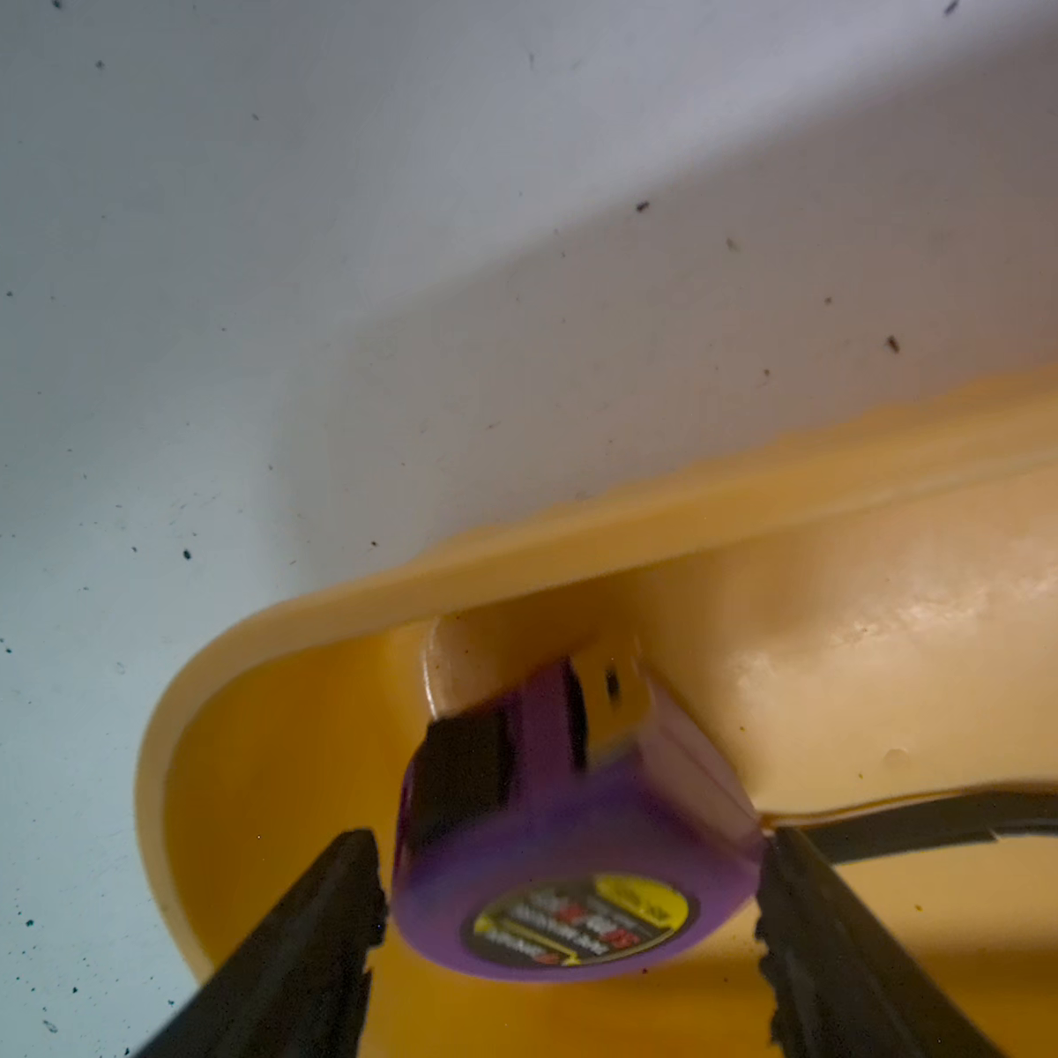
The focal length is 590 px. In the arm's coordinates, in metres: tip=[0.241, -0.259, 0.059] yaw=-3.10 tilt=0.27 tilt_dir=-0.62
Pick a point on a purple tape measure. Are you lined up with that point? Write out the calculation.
Purple tape measure: at (560, 852)
Going straight down, the gripper lands at: (574, 848)
Error right in the image ~ -0.002 m
Error up in the image ~ -0.002 m
Image right, in the arm's axes = (cos(yaw), sin(yaw)) = (cos(-3.10), sin(-3.10)) = (-0.999, -0.042)
Image up, in the arm's axes = (-sin(yaw), cos(yaw)) = (0.042, -0.999)
Move = error right * image right + error up * image up = -0.002 * (-0.999, -0.042) + (-0.002) * (0.042, -0.999) = (0.002, 0.002) m
New position = tip + move = (0.241, -0.259) + (0.002, 0.002) = (0.243, -0.257) m
Length of the move = sqrt(0.002**2 + 0.002**2) = 0.003 m
Lined up (within 0.02 m)? 0.003 < 0.02, so yes
